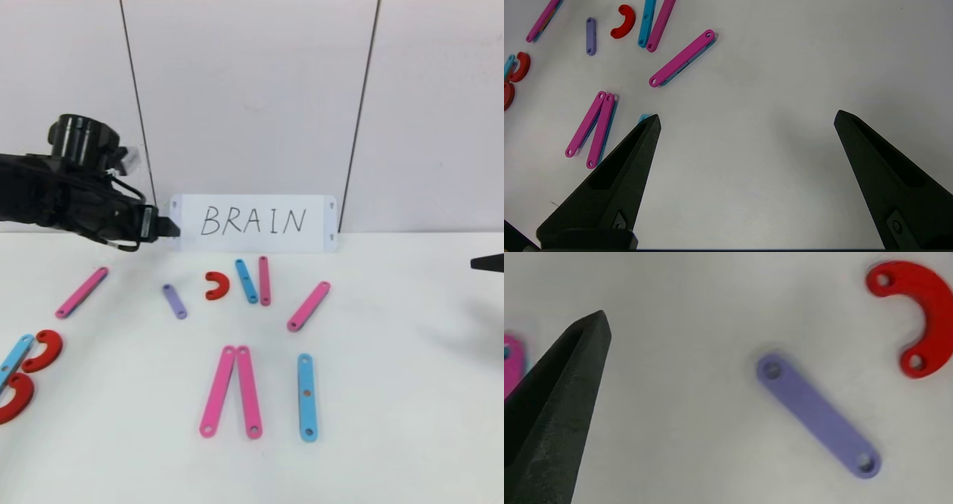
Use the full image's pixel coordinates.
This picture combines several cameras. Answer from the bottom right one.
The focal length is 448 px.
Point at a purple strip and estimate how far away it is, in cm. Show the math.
Pixel: (819, 415)
Edge pixels: (761, 359), (876, 474)
Apparent span = sqrt((876 - 761)^2 + (474 - 359)^2) = 163 px
Actual span: about 8.8 cm
Depth = focal length * actual span / apparent span = 448 * 8.8 / 163 = 24.2 cm
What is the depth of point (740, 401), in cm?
24.9
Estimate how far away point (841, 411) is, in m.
0.25
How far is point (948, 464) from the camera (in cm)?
25.2
